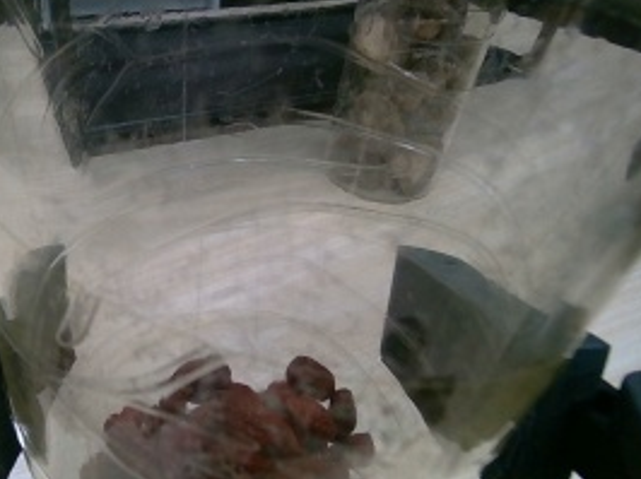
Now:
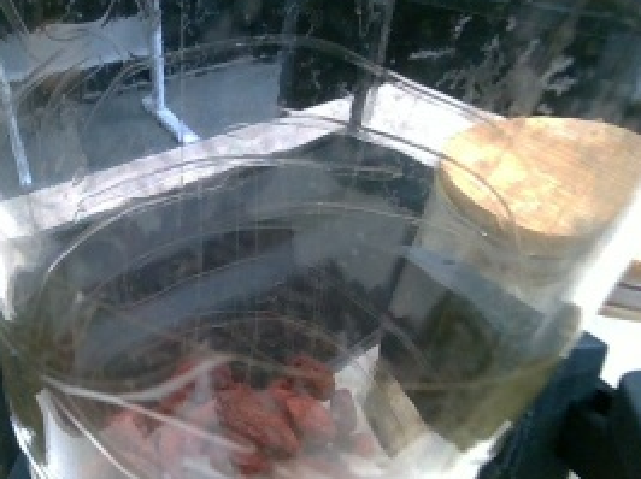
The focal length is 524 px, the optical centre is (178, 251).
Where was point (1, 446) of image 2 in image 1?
on the gripper
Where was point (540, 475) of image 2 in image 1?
on the gripper
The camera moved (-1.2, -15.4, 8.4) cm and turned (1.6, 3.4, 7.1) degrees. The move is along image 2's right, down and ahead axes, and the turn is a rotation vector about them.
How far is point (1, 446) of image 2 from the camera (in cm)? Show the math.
Same point in image 1: it moves with the camera, so can't triangulate
Estimated depth ≈ 8.0 cm
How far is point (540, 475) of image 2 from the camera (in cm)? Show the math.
Same point in image 1: it moves with the camera, so can't triangulate
Estimated depth ≈ 7.7 cm
